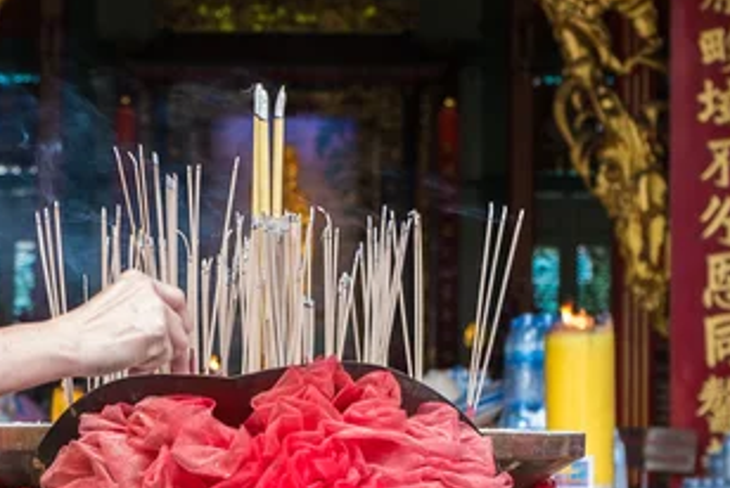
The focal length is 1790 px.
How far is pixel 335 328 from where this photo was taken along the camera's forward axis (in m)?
1.17

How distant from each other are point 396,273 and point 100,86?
564cm

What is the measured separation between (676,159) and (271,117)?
2.91 metres

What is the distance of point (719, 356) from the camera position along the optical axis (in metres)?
3.86

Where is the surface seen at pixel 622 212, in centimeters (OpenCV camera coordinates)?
(62, -8, 436)

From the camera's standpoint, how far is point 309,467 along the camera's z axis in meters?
0.76

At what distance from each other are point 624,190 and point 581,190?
346cm

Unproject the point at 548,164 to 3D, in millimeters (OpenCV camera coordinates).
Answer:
(706, -305, 6955)

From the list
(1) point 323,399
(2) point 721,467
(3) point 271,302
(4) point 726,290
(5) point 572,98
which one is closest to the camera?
(1) point 323,399

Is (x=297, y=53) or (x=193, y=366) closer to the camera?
(x=193, y=366)

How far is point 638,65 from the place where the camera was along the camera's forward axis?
14.5ft

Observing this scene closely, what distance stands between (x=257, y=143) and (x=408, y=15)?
591cm

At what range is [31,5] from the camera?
6.62m

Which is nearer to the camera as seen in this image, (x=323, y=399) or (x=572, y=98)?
(x=323, y=399)

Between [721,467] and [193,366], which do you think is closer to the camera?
[193,366]

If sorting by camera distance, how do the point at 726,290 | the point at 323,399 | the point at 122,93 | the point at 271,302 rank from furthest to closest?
1. the point at 122,93
2. the point at 726,290
3. the point at 271,302
4. the point at 323,399

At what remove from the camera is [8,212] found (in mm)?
7386

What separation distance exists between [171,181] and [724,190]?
2.95 metres

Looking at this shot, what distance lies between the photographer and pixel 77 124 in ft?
15.0

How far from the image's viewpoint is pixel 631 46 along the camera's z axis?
4583 millimetres

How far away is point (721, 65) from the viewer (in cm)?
391

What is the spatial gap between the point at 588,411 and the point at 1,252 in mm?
5381

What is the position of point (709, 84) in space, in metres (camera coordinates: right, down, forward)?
(0.74, -0.34, 3.91)
